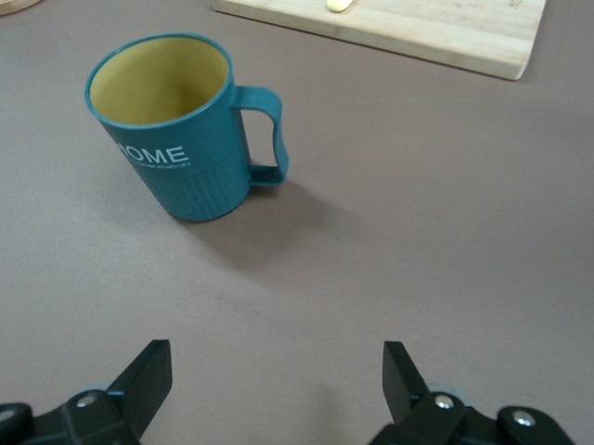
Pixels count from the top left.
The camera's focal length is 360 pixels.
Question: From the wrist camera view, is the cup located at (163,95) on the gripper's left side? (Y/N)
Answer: Y

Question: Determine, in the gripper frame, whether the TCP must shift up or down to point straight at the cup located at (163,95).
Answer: For pointing at the cup located at (163,95), the required vertical shift in the tool frame is up.

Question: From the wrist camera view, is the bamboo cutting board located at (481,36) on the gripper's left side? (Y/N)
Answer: N

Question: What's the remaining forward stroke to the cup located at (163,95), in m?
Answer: The gripper's remaining advance to be level with the cup located at (163,95) is 0.097 meters.

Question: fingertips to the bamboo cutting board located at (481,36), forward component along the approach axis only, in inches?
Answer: Looking down the gripper's axis, the fingertips are behind the bamboo cutting board located at (481,36) by 7.3 inches.

